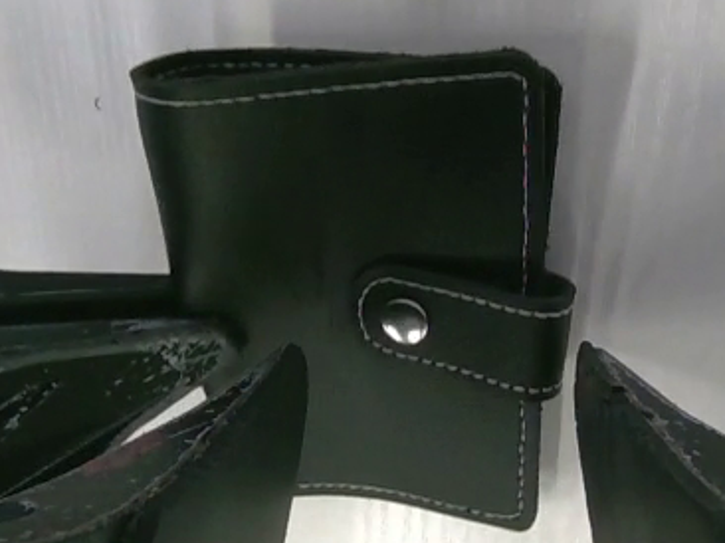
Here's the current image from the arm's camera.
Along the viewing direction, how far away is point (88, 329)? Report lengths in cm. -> The depth is 15.4 centimeters.
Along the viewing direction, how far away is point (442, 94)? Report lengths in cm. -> The depth is 12.9 centimeters.
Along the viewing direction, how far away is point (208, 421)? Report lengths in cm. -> The depth is 10.6 centimeters.
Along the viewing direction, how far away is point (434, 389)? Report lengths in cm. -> The depth is 15.6 centimeters.
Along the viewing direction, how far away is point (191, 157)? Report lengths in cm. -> The depth is 14.5 centimeters.
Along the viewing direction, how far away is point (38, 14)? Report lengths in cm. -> The depth is 20.5 centimeters.
